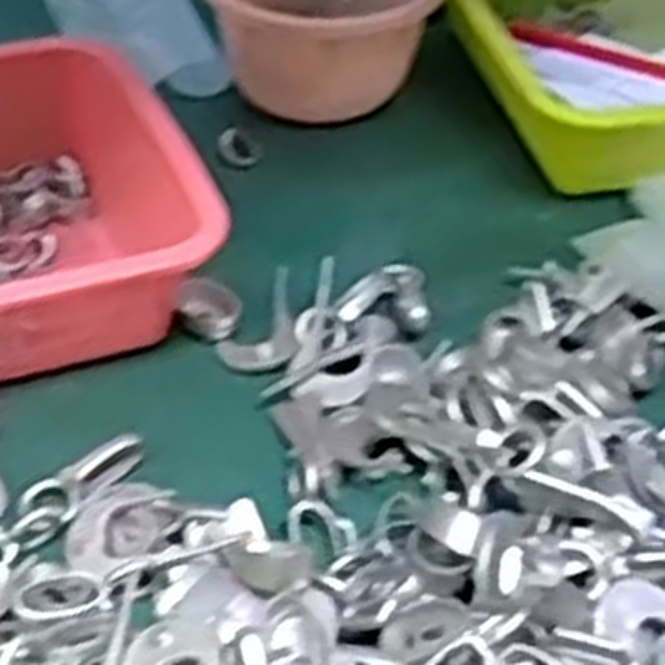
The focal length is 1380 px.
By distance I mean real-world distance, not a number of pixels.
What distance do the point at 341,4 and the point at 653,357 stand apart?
1.175ft

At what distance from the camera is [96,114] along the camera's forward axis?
0.777 metres

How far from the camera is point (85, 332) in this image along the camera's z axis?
69.1cm

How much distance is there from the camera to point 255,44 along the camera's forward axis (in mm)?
868

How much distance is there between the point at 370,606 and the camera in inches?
21.70

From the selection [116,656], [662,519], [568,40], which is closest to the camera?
[116,656]

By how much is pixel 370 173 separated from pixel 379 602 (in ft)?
1.199

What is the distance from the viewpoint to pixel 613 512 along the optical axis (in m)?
0.584

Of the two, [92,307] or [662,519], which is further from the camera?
[92,307]

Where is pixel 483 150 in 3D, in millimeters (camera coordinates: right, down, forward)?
(94, -114, 884)

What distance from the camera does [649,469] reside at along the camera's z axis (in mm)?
607

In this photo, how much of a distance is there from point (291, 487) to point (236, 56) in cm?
35.9

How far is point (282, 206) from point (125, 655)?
0.372 m

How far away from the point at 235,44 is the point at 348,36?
3.71 inches

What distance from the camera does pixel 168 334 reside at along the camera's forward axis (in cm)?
69.9

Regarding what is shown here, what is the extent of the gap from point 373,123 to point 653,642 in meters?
0.413

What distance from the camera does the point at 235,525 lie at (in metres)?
0.590

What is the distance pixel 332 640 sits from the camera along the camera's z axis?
0.545m

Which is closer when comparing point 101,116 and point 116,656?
point 116,656

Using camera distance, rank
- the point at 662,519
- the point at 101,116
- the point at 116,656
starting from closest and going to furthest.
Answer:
the point at 116,656 < the point at 662,519 < the point at 101,116

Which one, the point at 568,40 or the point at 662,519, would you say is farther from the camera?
the point at 568,40

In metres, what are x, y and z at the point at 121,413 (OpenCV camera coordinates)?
(-0.105, 0.040, 0.679)

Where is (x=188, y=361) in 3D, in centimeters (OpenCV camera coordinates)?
(-7.4, 1.5, 70.1)
